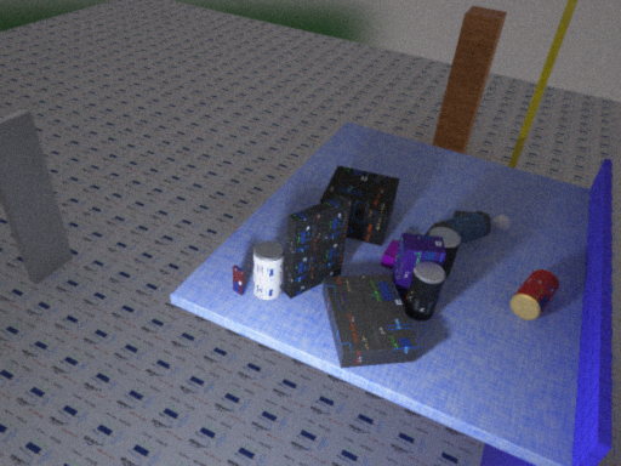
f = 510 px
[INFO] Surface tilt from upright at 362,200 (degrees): 90
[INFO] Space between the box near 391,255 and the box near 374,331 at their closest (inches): 2.7
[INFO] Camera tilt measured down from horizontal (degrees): 38
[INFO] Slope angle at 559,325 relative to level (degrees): 0
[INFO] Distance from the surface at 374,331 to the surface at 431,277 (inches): 6.4
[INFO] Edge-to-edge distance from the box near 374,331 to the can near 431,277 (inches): 0.7
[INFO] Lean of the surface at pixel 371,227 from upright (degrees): 0
